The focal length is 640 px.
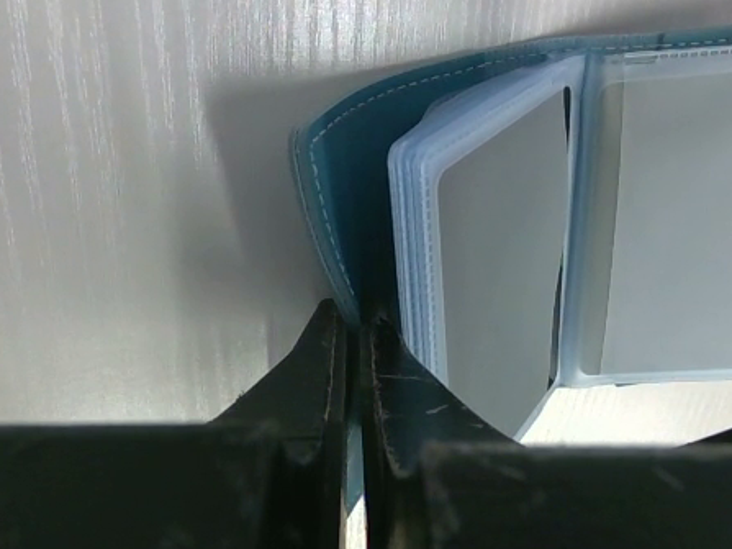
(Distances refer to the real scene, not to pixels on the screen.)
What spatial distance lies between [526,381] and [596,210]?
0.04 meters

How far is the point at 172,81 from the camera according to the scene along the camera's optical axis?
0.11 meters

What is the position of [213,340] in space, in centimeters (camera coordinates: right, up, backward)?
(-3.4, -1.4, -14.3)

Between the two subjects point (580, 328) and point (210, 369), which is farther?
point (580, 328)

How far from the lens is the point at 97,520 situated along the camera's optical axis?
3.2 centimetres

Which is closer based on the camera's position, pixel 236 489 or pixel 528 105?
pixel 236 489

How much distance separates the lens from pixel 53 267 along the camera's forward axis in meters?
0.12

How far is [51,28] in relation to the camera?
101mm

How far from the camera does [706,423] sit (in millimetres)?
262

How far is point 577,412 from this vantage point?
0.22m

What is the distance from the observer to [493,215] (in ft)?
0.41

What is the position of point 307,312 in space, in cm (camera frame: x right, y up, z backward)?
(-1.4, -0.9, -15.0)

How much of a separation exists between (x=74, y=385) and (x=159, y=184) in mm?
47

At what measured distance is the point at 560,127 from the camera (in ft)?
0.45

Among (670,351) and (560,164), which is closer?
(560,164)

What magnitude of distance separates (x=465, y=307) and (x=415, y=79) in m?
0.05

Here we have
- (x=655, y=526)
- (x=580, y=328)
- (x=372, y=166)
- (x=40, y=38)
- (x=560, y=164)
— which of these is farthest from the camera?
(x=580, y=328)

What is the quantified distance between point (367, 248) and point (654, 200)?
0.07 m

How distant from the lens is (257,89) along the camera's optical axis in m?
0.12

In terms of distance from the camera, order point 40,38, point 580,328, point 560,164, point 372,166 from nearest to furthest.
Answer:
point 40,38 → point 372,166 → point 560,164 → point 580,328

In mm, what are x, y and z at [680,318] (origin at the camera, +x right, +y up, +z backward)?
(81, -11, -166)

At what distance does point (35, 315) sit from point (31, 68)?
47 mm

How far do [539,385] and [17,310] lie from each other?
0.406 ft
